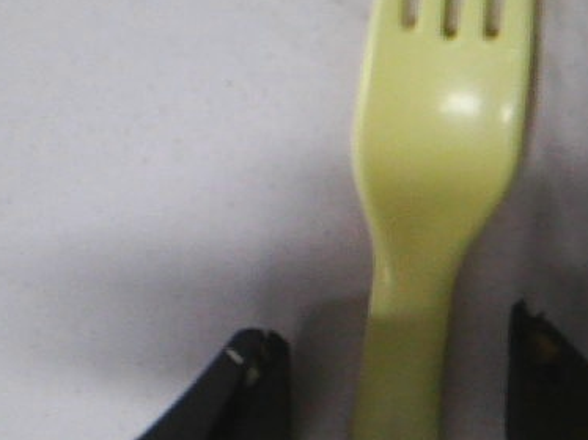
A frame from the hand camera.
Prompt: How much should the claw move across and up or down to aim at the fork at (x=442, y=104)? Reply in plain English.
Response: It needs 0.2 inches to the right and 1.7 inches up.

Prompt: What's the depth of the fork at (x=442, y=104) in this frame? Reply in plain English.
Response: The fork at (x=442, y=104) sits about 4.2 inches away.

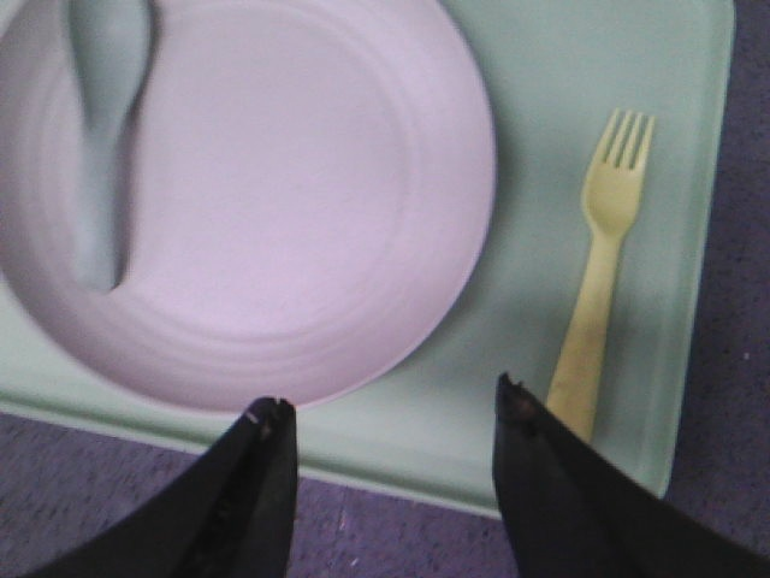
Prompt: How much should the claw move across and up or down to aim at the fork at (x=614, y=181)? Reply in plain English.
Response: It needs 4.1 inches to the right and 0.6 inches up.

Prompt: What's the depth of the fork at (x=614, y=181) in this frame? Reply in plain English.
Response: The fork at (x=614, y=181) sits about 10.9 inches away.

